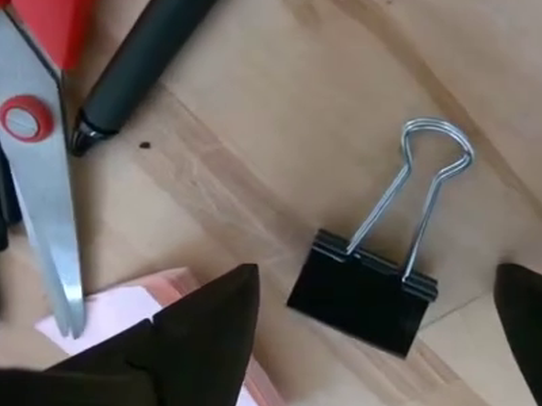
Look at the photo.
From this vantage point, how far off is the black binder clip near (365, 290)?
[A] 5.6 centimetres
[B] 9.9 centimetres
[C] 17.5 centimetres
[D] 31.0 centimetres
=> [B] 9.9 centimetres
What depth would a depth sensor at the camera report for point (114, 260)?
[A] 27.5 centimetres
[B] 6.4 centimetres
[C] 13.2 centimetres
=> [C] 13.2 centimetres
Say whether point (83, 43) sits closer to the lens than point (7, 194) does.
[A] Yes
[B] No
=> [A] Yes
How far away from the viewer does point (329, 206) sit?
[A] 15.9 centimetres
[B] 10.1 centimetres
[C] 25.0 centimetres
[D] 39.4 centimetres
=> [B] 10.1 centimetres
